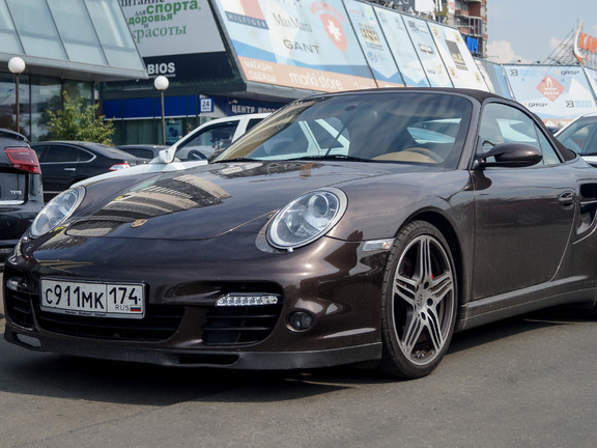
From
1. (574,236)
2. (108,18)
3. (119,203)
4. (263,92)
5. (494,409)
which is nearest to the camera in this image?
(494,409)

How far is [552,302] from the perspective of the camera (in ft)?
16.8

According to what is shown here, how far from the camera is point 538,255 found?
4881mm

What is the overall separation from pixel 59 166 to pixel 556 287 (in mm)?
14092

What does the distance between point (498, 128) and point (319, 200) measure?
1740mm

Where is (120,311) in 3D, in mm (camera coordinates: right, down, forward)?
(-679, 335, 3536)

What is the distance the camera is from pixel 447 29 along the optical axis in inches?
2348

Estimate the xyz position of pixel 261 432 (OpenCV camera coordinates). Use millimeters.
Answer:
(-123, 700, 3108)

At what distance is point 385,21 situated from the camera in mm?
50818

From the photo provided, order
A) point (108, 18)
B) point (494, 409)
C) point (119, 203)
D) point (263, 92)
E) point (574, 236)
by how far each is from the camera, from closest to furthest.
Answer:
1. point (494, 409)
2. point (119, 203)
3. point (574, 236)
4. point (108, 18)
5. point (263, 92)

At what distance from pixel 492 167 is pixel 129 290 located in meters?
2.06

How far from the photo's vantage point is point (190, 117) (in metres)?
39.4

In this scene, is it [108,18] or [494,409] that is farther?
[108,18]

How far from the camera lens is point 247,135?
541 cm

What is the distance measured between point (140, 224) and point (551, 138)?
2.89 metres

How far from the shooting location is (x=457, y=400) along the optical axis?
361 cm

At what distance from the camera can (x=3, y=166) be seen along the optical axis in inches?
213

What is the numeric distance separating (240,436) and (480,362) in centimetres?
167

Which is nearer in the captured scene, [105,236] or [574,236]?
[105,236]

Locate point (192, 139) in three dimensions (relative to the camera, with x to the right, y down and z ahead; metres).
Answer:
(-1.25, -0.99, 10.90)

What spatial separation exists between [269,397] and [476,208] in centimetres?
142

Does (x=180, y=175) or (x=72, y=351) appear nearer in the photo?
(x=72, y=351)

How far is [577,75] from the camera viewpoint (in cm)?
7581
